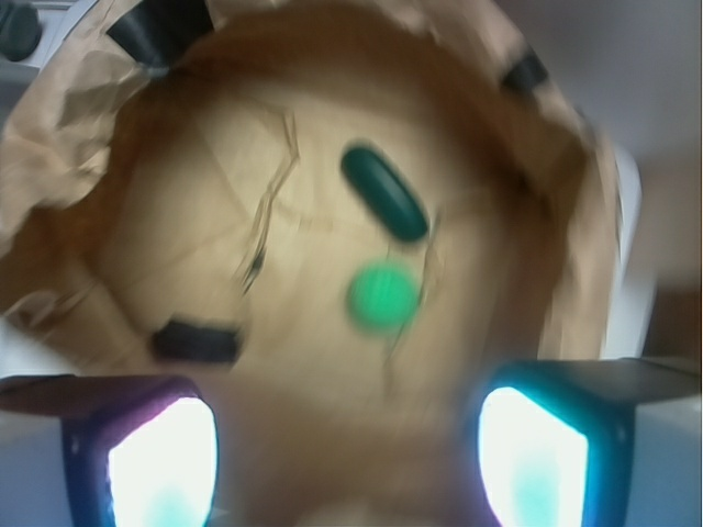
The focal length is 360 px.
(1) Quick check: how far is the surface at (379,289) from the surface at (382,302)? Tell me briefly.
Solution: Best guess: 1.0 cm.
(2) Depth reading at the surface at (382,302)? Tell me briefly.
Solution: Somewhere near 26.4 cm.
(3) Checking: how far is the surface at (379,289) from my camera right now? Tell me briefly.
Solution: About 26.4 cm from the camera.
